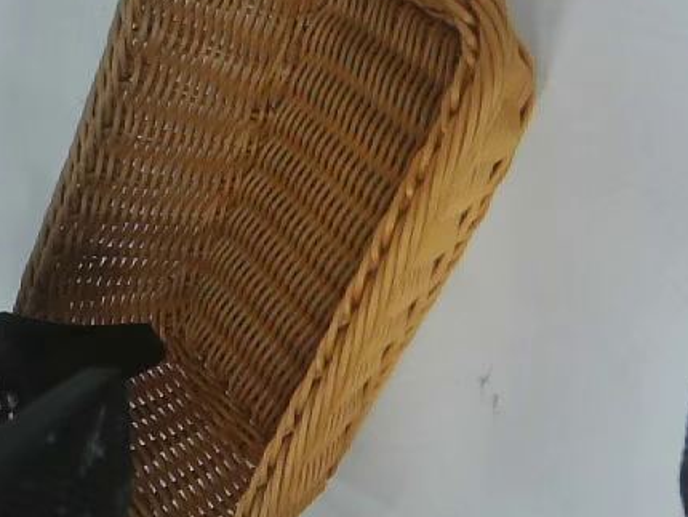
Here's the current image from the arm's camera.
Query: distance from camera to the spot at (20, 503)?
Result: Approximately 9.5cm.
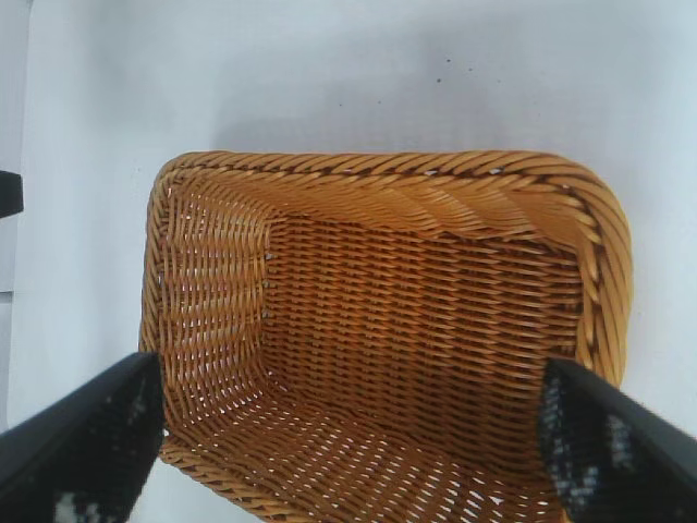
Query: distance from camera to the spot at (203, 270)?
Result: Approximately 35.3cm.
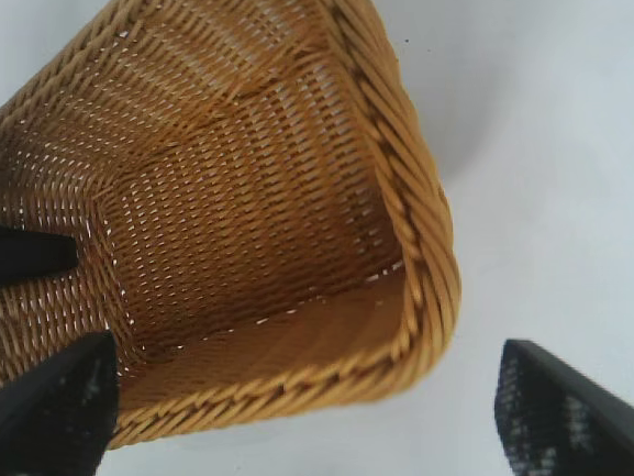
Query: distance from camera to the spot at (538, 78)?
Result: Approximately 28.0cm.
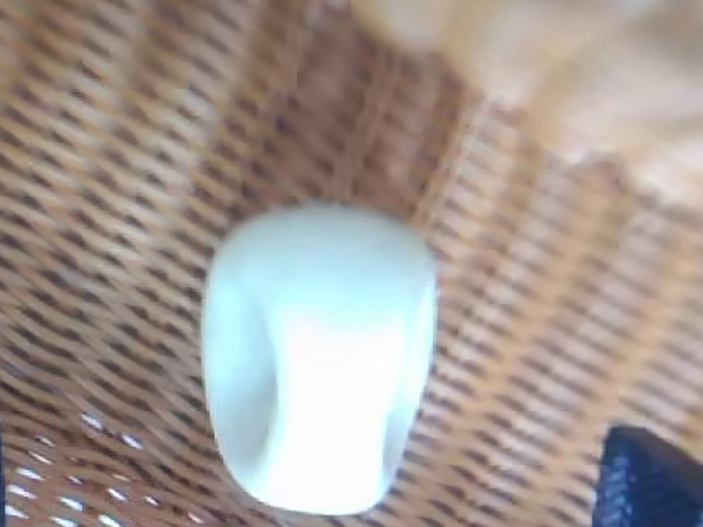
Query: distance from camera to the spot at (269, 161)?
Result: Approximately 21.1cm.
